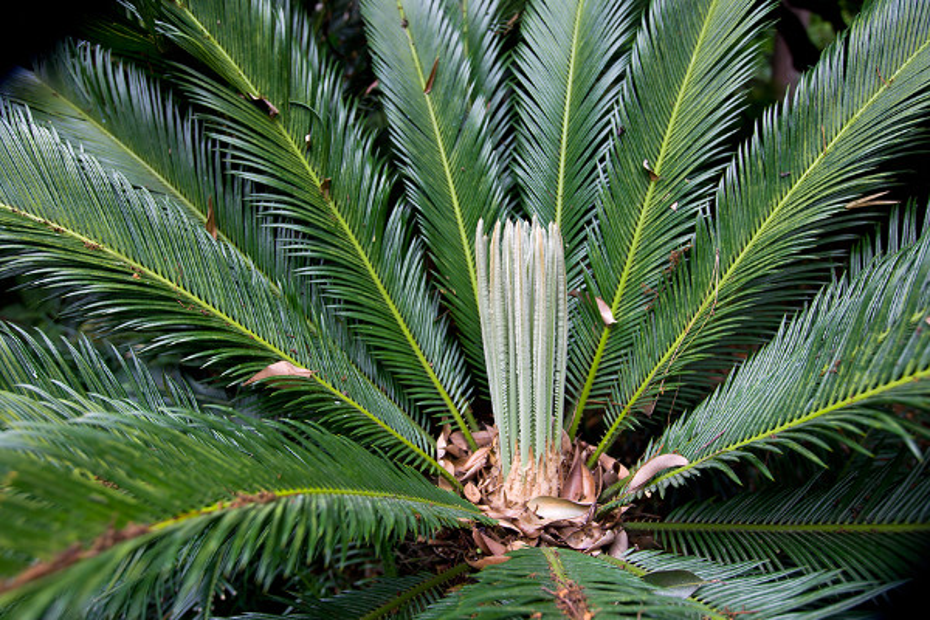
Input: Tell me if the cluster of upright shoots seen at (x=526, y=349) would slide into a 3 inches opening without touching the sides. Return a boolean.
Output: False
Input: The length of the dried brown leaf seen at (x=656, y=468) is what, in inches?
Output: close to 3.7 inches
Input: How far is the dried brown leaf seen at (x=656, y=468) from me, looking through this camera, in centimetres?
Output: Somewhere near 117.5 centimetres.
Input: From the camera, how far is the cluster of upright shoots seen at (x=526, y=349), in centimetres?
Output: Close to 118.9 centimetres.
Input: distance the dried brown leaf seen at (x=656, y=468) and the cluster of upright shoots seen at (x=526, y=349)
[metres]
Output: Roughly 0.262 metres.
